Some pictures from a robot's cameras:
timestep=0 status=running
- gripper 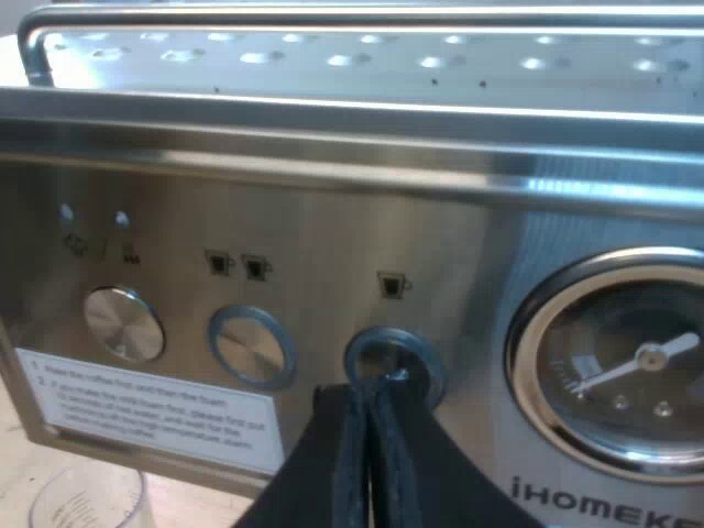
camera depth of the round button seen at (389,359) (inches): 4.9
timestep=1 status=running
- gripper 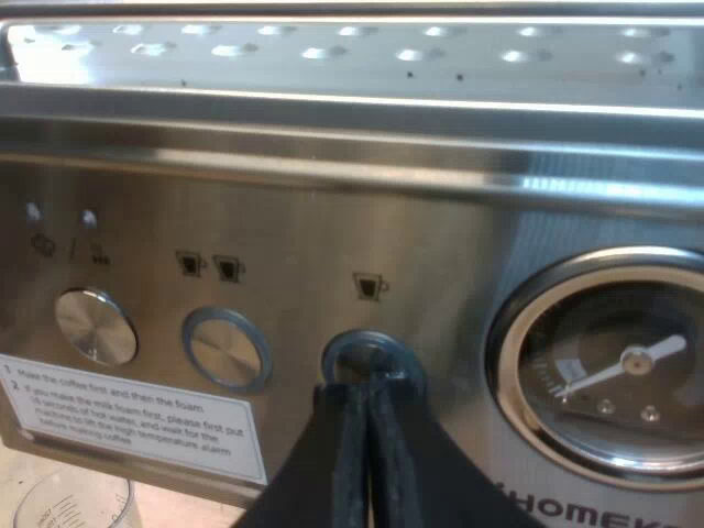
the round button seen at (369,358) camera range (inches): 4.8
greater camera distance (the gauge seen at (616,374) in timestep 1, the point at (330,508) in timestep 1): gauge seen at (616,374) in timestep 1
